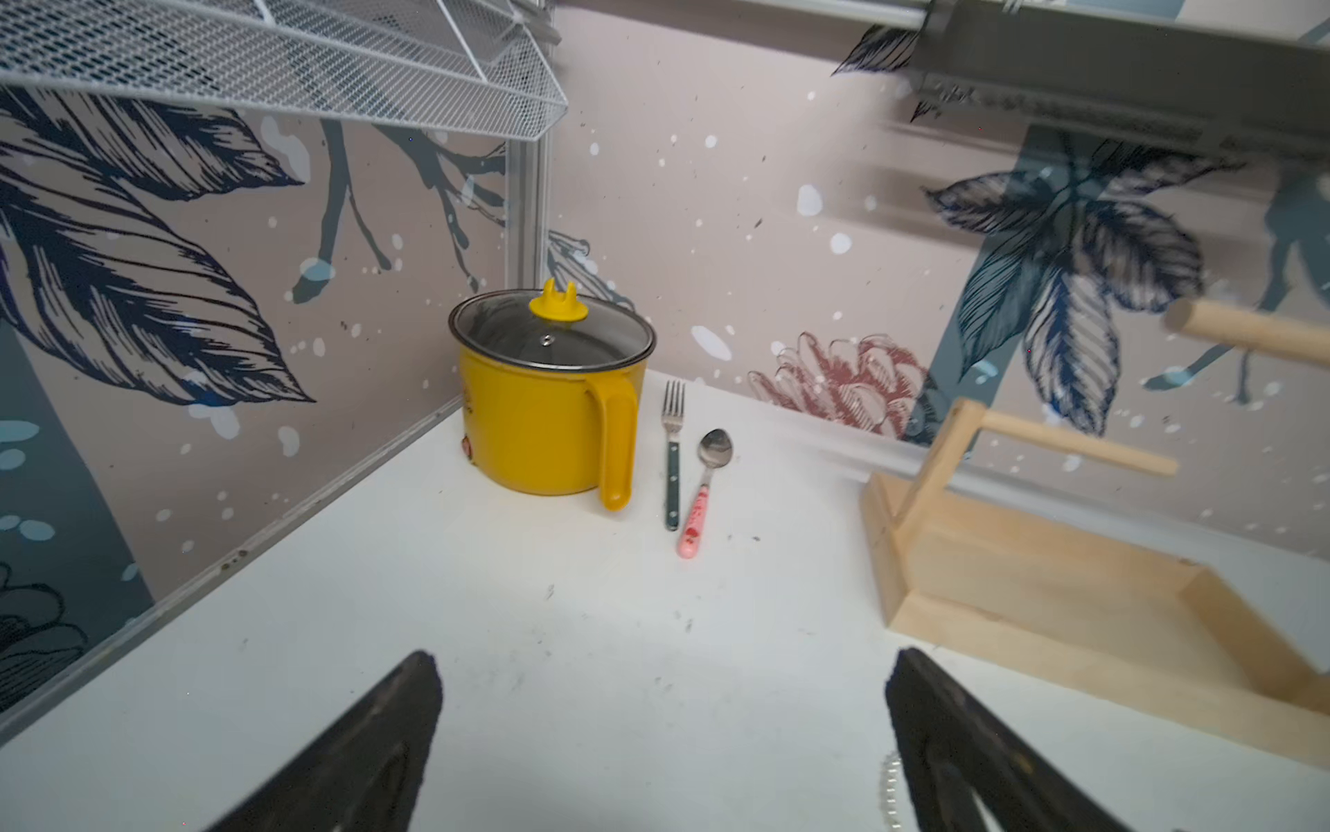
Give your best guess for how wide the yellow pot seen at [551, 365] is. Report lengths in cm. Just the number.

14.0

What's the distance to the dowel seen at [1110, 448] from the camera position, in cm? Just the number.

32.3

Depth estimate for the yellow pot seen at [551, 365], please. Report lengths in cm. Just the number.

33.2

